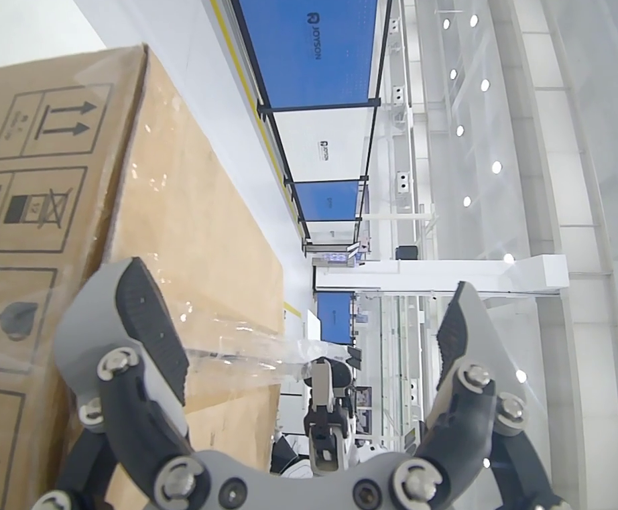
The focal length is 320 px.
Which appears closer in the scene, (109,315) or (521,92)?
(109,315)

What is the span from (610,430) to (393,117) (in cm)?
697.5

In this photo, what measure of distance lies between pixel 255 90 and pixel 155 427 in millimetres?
3215

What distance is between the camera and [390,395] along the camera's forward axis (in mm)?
8033

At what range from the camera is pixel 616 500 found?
410.6 cm

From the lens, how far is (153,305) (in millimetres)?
102

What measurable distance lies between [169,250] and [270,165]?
11.746 feet

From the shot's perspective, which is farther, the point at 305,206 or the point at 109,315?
the point at 305,206

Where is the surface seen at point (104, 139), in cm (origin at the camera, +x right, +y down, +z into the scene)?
(-7.3, -4.2, 11.1)

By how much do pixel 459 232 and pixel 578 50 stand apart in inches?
160.20

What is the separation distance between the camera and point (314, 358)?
37.2cm

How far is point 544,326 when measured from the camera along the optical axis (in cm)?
634.1

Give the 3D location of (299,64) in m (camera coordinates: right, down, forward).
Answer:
(-0.074, -1.517, 2.571)

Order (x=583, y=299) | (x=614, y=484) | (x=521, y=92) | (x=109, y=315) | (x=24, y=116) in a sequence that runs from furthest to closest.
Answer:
(x=521, y=92) → (x=583, y=299) → (x=614, y=484) → (x=24, y=116) → (x=109, y=315)

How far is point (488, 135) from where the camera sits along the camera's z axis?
7.577 m

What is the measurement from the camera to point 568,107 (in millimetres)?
6233

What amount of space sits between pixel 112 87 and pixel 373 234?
760.0cm

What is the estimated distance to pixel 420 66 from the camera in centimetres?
803.4

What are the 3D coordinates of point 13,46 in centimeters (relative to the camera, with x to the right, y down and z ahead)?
(-21.6, -15.3, 21.7)

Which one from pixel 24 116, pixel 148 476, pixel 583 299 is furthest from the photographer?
pixel 583 299

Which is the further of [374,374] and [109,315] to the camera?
[374,374]

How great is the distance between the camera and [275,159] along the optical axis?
374.7 cm

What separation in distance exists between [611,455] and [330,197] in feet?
18.408
